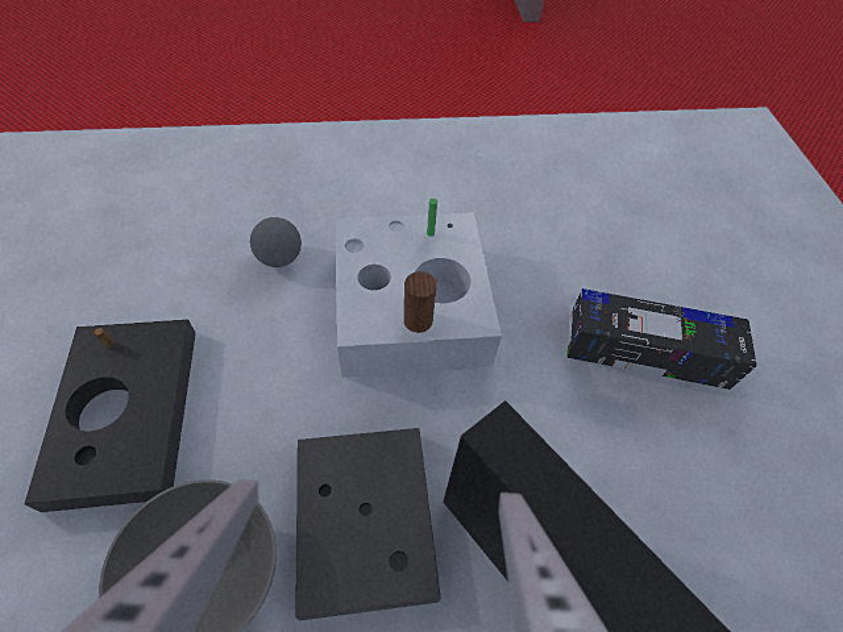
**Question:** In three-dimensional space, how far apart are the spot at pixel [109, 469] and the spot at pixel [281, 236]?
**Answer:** About 21 cm

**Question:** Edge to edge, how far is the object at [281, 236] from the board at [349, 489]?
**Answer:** About 16 cm

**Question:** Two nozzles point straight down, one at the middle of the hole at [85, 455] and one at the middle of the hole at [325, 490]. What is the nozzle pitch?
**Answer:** About 16 cm

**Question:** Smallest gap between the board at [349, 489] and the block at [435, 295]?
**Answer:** About 5 cm

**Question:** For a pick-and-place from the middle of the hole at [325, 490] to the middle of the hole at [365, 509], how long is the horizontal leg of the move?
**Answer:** About 3 cm

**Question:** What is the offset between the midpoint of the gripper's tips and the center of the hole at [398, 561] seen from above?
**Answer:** About 3 cm

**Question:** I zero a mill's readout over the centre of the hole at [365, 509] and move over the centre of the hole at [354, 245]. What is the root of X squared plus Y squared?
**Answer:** About 20 cm

